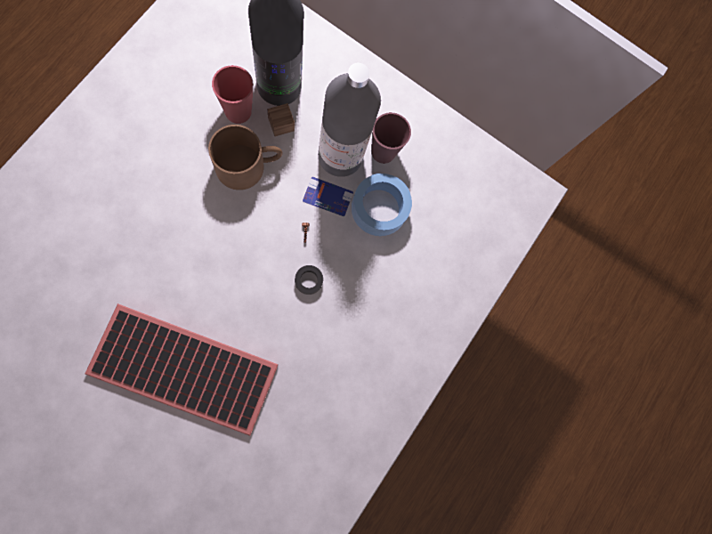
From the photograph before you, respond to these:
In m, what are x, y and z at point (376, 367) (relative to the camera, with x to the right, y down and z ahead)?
(0.038, 0.183, 1.045)

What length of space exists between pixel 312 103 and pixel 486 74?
516mm

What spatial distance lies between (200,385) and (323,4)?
111.1cm

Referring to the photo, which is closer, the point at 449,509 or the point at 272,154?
the point at 272,154

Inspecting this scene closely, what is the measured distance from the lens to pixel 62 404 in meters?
0.97

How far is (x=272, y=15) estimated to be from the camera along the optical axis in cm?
86.5

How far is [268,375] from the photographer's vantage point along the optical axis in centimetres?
100.8

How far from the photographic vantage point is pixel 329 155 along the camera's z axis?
1.02 metres

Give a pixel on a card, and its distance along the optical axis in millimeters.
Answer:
(327, 196), 1095 millimeters

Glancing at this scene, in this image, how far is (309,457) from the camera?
3.292 ft

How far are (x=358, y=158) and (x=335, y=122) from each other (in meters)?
0.16

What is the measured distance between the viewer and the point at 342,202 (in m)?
1.09

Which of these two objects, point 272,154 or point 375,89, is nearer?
point 375,89

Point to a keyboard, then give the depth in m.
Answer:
(182, 369), 0.994 m

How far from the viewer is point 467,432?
1657 mm

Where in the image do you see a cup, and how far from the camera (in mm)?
[234, 89], 1073 mm

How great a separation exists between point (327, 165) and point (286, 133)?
0.362 ft

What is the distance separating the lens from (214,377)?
0.99 metres

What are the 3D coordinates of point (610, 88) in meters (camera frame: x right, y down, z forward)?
(0.536, -0.375, 1.203)

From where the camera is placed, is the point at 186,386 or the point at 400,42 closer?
the point at 186,386
